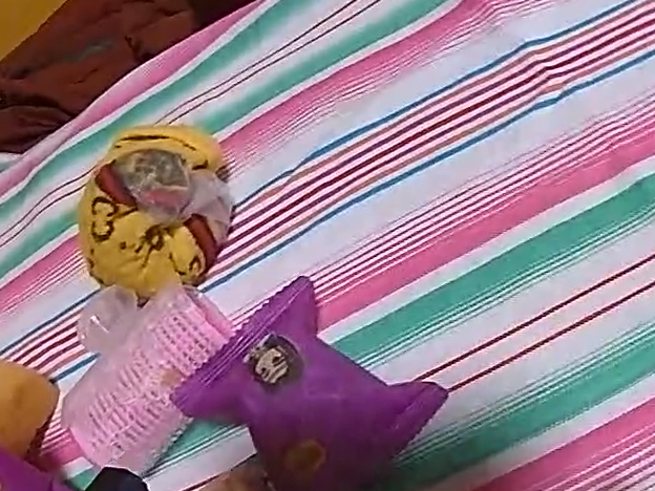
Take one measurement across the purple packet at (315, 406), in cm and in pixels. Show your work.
Physical size ~ 6.0 cm
Opposite edges: (238, 328), (380, 472)
Apparent size = sqrt((380 - 238)**2 + (472 - 328)**2) = 202 px
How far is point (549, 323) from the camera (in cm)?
18.7
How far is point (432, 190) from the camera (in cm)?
22.1
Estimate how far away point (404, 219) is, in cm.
21.9
